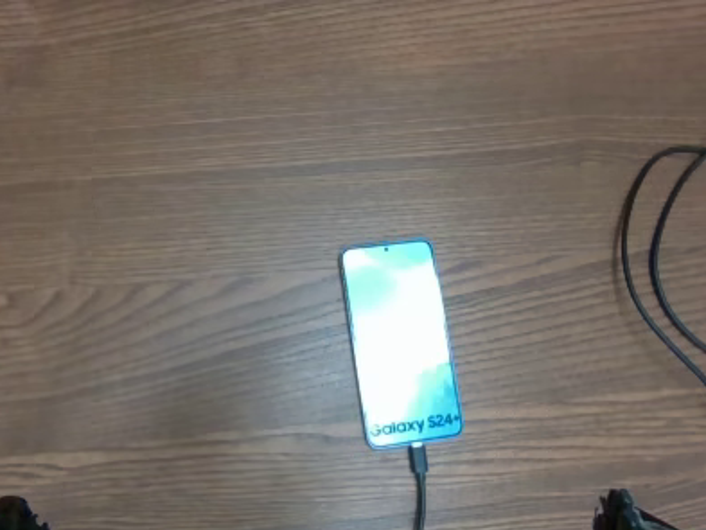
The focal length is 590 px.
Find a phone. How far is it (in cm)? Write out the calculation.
Location: (396, 308)
Edges: (384, 243), (416, 440)
Apparent span = √((416 - 384)² + (440 - 243)²) = 200 px
True span ≈ 15.6 cm
Depth = focal length · true span / apparent span = 590 · 15.6 / 200 = 46.0 cm
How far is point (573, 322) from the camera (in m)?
0.48
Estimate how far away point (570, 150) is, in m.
0.51
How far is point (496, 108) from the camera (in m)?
0.51
